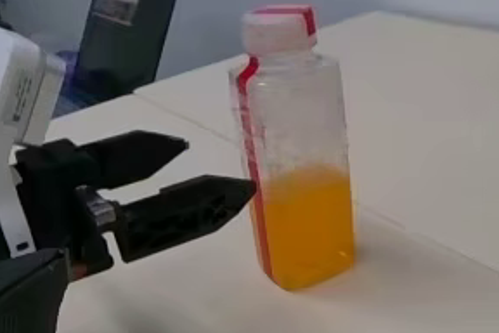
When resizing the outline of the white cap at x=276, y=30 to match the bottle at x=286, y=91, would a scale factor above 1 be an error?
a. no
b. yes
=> a
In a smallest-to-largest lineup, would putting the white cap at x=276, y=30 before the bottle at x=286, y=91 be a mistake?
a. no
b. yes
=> a
